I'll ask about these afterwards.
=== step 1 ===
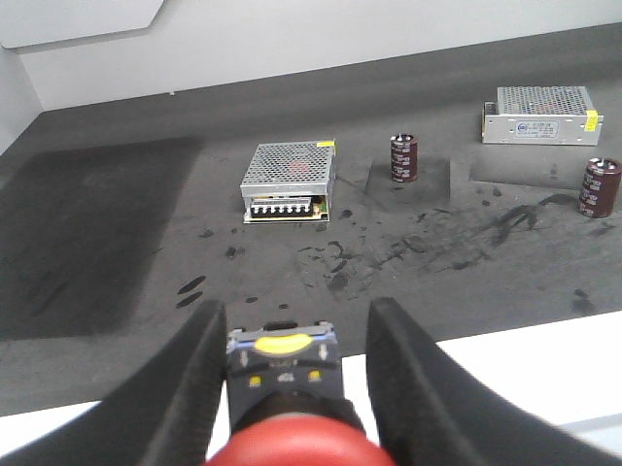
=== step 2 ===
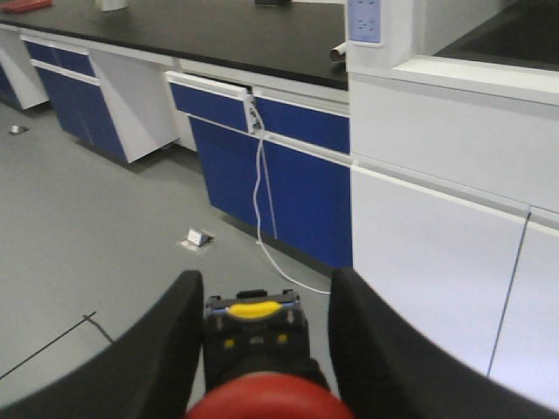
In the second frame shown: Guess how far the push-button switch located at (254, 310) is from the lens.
Somewhere near 108 mm.
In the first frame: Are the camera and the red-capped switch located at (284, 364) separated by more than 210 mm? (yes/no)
No.
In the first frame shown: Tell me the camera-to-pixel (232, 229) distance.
That's 531 mm.
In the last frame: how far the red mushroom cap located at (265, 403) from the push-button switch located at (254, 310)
Best guess: 30 mm.
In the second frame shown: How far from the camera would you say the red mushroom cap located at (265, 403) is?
I'd estimate 79 mm.
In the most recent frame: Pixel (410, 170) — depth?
Depth: 873 mm.
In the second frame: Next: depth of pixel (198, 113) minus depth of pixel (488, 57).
672 mm more distance.
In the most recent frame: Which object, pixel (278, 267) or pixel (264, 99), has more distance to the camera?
It's pixel (278, 267).
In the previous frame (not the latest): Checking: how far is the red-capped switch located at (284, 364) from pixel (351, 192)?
I get 471 mm.
